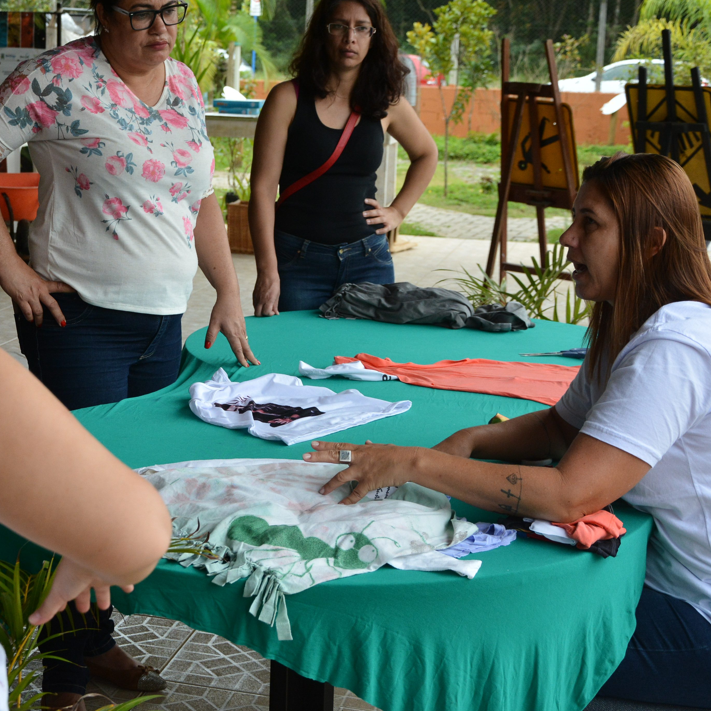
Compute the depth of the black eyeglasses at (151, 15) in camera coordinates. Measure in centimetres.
311.0 cm

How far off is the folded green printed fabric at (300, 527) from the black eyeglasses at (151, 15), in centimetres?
116.5 cm

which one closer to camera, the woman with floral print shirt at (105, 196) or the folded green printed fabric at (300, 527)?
the folded green printed fabric

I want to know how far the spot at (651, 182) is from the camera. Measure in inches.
103.8 in

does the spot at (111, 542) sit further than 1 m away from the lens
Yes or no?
yes

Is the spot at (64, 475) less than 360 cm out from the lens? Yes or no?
yes

